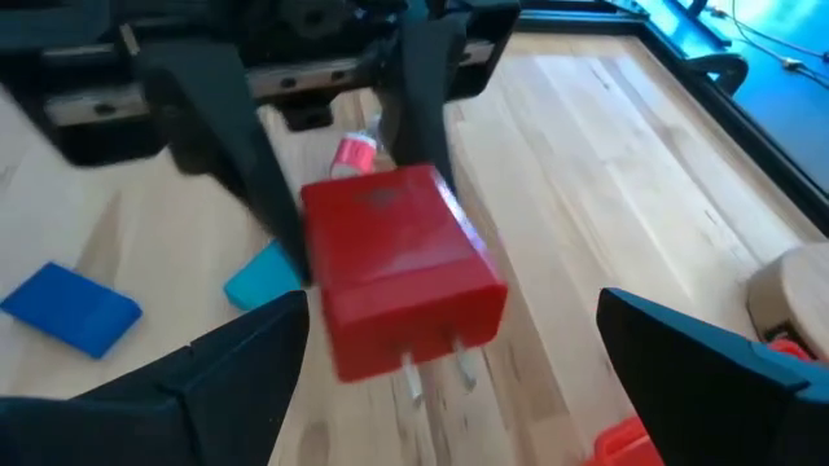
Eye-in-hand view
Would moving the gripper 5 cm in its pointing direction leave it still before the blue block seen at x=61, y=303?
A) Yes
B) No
A
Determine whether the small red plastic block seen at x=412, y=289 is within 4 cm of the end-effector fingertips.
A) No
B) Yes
B
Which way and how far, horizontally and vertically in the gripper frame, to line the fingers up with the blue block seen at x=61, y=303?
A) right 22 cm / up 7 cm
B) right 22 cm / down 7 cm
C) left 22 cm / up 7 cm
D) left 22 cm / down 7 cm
D
